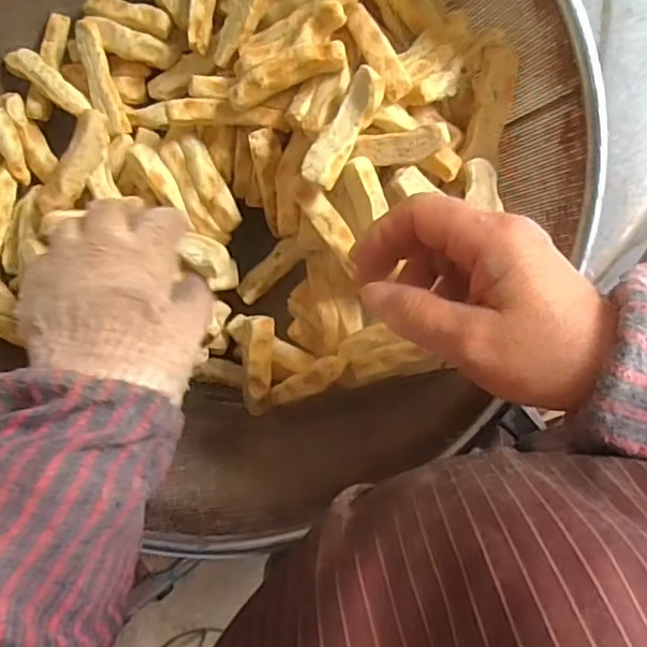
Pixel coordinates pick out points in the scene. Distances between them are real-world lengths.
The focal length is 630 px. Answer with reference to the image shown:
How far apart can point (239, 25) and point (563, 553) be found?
13.95 inches

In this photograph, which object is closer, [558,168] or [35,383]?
[35,383]

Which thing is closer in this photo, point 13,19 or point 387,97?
point 387,97

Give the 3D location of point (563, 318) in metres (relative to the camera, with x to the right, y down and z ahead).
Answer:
(0.096, -0.002, 0.251)

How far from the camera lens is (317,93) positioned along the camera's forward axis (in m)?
0.375

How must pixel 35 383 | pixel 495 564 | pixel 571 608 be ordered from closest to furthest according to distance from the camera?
pixel 571 608, pixel 495 564, pixel 35 383

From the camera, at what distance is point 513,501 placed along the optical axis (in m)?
0.208

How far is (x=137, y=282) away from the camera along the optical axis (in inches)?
13.29

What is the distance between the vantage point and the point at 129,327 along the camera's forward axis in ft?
1.093

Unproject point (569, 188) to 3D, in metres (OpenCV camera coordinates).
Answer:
(0.136, -0.075, 0.345)

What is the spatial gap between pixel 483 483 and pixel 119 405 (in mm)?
185

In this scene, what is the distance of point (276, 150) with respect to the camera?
39.7cm

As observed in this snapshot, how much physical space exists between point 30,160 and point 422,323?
338 mm

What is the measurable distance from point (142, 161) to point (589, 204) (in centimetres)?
27.9

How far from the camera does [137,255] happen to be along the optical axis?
346 mm

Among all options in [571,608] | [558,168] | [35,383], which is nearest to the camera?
[571,608]

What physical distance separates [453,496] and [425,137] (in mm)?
212

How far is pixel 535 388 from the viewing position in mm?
254

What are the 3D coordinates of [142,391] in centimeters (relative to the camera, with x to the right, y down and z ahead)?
(-9.2, 3.4, 32.0)

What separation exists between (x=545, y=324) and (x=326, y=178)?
0.162 m

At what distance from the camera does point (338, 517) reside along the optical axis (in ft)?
0.831

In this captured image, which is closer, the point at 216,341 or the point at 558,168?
the point at 558,168

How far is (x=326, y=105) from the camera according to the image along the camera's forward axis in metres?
0.370
